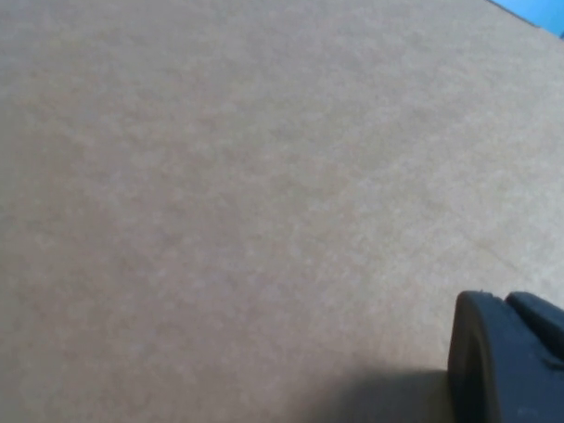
Query: How far is the spot at 393,321 from where the picture was taken in mm?
Result: The spot at 393,321 appears at a camera distance of 129 millimetres.
Query: How far is the spot at 246,192 from where the picture was taken in mm?
Result: The spot at 246,192 appears at a camera distance of 146 millimetres.
Query: How far is the spot at 158,319 from where the picture was taken in mm?
Result: The spot at 158,319 appears at a camera distance of 115 millimetres.
Query: How far is the spot at 508,377 from where the picture was taken in mm?
Result: The spot at 508,377 appears at a camera distance of 83 millimetres.
Query: How far is the spot at 303,304 from where the picture was taken in mm?
Result: The spot at 303,304 appears at a camera distance of 126 millimetres.
